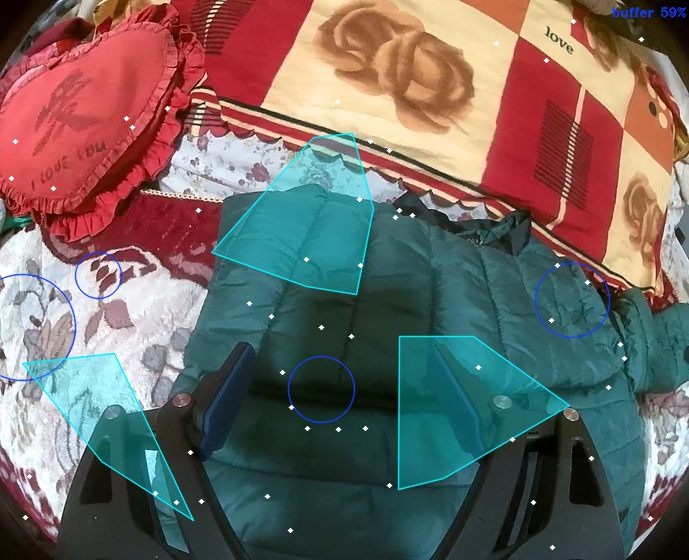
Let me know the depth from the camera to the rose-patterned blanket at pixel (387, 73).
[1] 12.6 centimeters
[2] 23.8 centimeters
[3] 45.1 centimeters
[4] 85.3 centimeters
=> 2
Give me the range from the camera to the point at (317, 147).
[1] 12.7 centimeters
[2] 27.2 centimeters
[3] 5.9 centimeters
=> 2
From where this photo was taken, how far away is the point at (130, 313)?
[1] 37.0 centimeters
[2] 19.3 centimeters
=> 2
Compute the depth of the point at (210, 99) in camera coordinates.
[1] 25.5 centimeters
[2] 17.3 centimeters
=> 1
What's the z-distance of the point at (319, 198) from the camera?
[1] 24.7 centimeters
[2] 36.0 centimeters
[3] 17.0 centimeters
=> 1
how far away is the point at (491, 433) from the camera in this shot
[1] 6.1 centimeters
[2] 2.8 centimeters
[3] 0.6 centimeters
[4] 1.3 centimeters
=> 1
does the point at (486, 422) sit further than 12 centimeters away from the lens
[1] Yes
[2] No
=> 2
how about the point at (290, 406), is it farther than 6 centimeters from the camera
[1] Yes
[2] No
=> 1
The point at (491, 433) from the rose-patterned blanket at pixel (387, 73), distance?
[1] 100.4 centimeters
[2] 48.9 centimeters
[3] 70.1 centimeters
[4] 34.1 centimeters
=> 4
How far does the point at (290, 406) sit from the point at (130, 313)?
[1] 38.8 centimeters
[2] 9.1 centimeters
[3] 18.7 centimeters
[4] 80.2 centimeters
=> 3
